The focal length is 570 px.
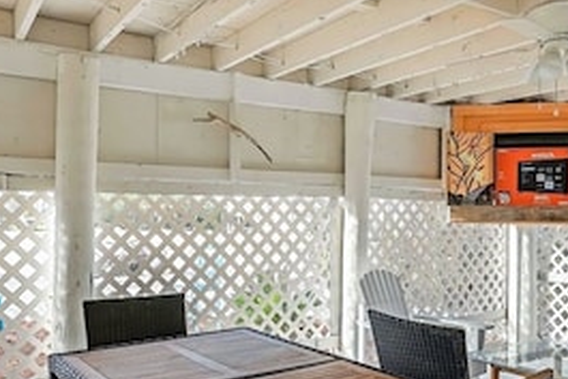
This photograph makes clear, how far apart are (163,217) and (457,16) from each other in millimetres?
2307

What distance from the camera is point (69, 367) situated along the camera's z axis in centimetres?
242

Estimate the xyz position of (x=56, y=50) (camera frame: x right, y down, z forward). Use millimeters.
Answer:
(-1385, -847, 3660)

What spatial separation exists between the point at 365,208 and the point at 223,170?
1.25 metres

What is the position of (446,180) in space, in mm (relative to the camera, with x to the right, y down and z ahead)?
(1536, -70, 5300)

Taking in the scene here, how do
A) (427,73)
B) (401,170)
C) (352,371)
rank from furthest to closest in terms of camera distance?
1. (401,170)
2. (427,73)
3. (352,371)

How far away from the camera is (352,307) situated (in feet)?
15.4

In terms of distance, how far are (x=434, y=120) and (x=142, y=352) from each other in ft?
11.9

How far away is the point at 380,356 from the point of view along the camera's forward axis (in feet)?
10.0

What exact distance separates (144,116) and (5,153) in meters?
0.90

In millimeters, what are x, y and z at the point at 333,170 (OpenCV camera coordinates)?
(424, -150, 4783)

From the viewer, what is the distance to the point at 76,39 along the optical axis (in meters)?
3.77

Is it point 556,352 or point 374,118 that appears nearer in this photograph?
point 556,352

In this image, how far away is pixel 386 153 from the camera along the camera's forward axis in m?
5.18

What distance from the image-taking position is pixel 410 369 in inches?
109

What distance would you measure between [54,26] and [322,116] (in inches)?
82.4

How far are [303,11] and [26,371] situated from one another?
275 cm

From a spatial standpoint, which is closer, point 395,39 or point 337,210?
point 395,39

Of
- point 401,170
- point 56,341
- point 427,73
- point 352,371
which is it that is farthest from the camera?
point 401,170

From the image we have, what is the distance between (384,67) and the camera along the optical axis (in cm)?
441

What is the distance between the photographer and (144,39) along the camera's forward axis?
13.1ft

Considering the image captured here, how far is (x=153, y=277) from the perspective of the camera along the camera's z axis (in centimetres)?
397

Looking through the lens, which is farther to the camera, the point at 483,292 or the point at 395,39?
the point at 483,292
